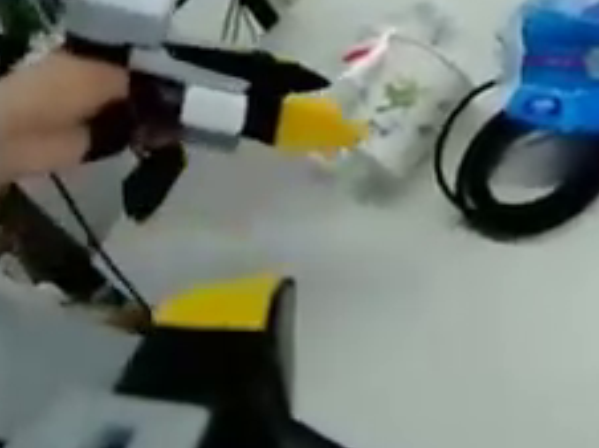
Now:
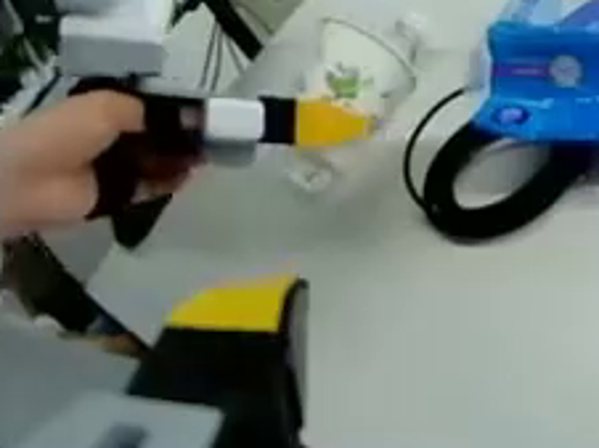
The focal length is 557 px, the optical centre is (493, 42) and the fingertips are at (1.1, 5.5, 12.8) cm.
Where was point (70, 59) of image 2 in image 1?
[74, 23]
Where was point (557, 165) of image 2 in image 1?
[596, 161]
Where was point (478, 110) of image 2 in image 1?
[509, 99]
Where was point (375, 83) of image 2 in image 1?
[398, 67]
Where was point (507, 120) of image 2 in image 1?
[540, 111]
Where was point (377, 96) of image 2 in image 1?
[402, 81]
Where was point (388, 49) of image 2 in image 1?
[412, 31]
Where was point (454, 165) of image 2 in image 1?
[488, 156]
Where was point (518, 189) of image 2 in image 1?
[559, 184]
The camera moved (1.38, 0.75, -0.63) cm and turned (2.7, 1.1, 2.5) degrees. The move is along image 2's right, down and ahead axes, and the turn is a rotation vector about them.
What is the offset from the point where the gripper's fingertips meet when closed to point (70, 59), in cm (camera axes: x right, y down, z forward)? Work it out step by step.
Match in image 1: (74, 23)
Lens distortion: too large to triangulate
Depth ≈ 23.5 cm
Right of the camera ≈ -22.8 cm
Down from the camera ≈ 0.9 cm
Offset = (right, down, depth) - fingertips = (-22.8, 0.9, 23.5) - (1.1, 5.5, 12.8) = (-23.9, -4.6, 10.7) cm
Would closing now pinch that exact spot? no
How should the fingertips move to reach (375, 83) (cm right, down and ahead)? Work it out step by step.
Match in image 1: (398, 67)
Lens distortion: too large to triangulate
Depth ≈ 33.4 cm
Right of the camera ≈ -7.3 cm
Down from the camera ≈ 2.5 cm
Offset = (right, down, depth) - fingertips = (-7.3, 2.5, 33.4) - (1.1, 5.5, 12.8) = (-8.4, -3.0, 20.6) cm
Would closing now pinch that exact spot? no
